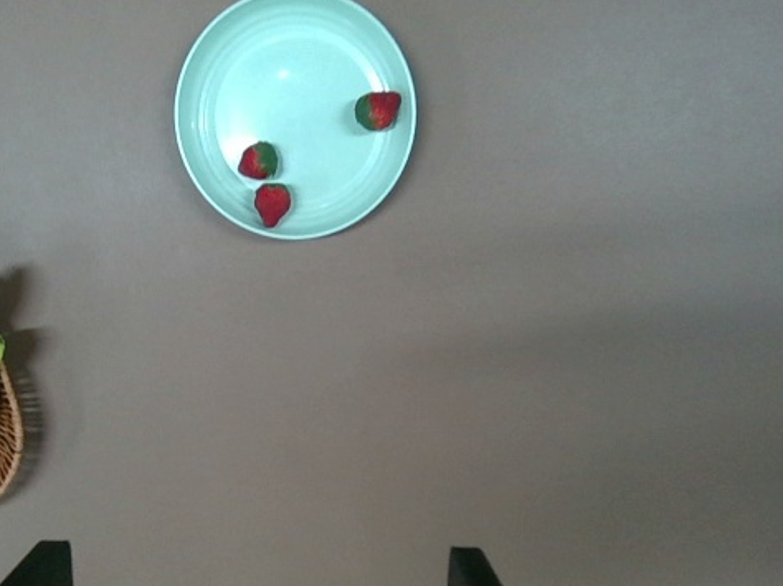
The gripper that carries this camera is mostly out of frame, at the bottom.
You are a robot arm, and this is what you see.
Robot, is the berries under 20 centimetres from your finger tips?
[A] No [B] Yes
[A] No
